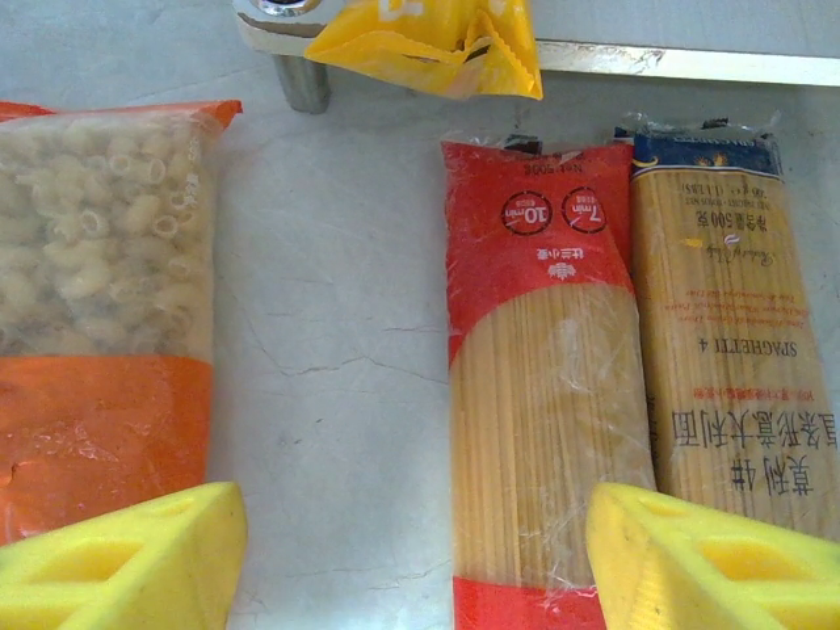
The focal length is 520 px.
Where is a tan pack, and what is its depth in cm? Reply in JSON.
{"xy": [729, 341], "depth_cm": 21.0}
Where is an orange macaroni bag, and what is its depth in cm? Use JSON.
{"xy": [99, 302], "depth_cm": 18.7}
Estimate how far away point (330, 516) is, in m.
0.208
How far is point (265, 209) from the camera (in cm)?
24.2
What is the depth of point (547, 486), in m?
0.187
